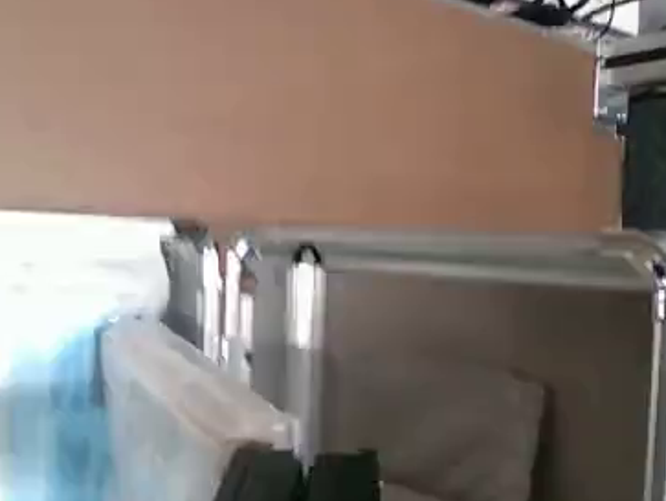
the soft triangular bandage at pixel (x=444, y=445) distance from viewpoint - 222 millimeters
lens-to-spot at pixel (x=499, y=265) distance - 206 millimeters
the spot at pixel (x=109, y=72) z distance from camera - 356 millimeters
